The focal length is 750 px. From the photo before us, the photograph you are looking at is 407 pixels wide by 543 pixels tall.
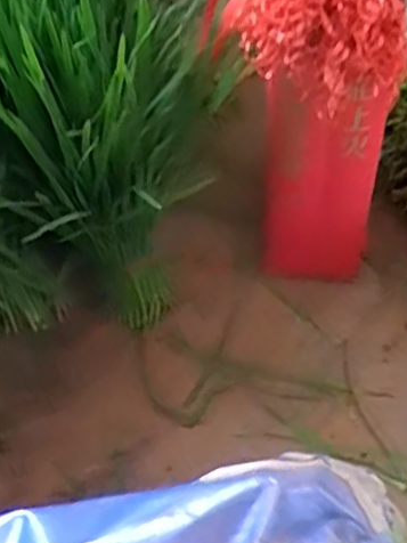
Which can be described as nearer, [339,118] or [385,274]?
[339,118]

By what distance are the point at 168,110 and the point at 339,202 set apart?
0.24 metres

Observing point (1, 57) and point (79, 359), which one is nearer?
point (1, 57)

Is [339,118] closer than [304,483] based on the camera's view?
No

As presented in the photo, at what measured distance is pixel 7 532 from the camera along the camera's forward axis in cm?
25.4

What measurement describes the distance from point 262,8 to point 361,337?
465 mm

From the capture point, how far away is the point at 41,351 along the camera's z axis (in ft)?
3.20

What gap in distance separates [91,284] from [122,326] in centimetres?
7.4

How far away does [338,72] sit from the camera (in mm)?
688

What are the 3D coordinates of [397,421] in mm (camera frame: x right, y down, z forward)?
(252, 194, 955)

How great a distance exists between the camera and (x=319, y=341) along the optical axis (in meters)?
1.00

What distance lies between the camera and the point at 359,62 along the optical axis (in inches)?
27.15

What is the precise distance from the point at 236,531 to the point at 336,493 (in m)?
0.04

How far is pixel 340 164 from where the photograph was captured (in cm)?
86.0

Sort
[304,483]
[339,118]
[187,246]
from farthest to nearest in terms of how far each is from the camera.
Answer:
[187,246] > [339,118] > [304,483]

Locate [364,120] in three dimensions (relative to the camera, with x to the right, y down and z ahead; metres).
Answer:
(0.172, -0.160, 0.826)

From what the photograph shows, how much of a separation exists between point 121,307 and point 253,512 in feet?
2.49

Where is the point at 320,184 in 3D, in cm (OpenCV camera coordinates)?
(13.6, -9.9, 88.2)

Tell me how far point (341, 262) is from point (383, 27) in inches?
14.45

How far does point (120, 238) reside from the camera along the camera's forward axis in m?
0.87

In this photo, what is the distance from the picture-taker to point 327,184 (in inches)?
34.73

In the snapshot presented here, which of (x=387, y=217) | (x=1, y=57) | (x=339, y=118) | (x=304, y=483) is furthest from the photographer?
(x=387, y=217)

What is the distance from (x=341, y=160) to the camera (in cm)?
85.7
